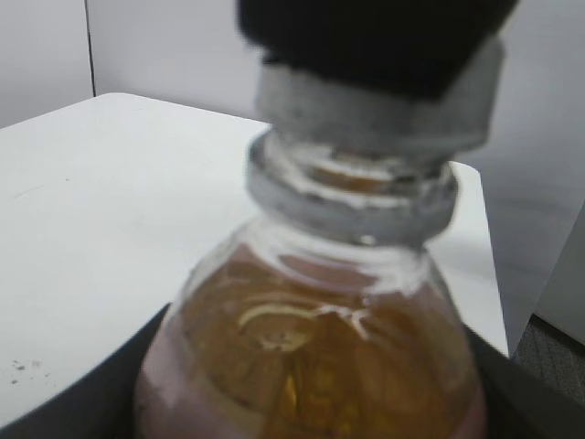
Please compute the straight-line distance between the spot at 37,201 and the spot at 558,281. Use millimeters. ~747 millimeters.
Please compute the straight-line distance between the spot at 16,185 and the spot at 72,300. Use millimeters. ~166 millimeters.
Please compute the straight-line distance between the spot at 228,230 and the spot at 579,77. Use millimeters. ~392 millimeters.
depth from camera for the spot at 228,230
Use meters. ~0.366 meters.
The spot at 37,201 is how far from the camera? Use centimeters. ~36.9 centimeters.
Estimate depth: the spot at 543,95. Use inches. ~19.1 inches.
